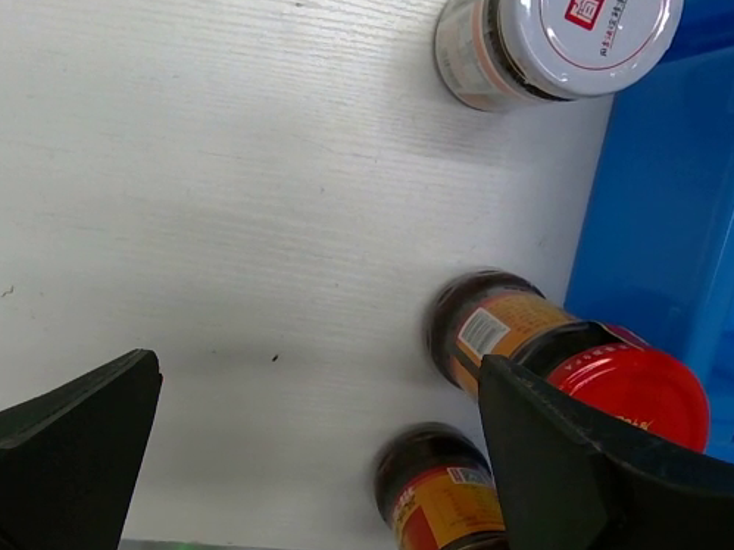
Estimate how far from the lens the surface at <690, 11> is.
0.250 metres.
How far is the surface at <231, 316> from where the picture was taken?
0.299 metres.
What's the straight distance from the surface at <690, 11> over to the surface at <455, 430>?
0.231 metres.
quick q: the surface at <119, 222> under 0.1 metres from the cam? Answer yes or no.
No.
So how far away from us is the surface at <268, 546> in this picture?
0.334 metres.
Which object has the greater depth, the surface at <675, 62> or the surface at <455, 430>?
The surface at <455, 430>.
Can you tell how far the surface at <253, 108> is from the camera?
0.278 metres.
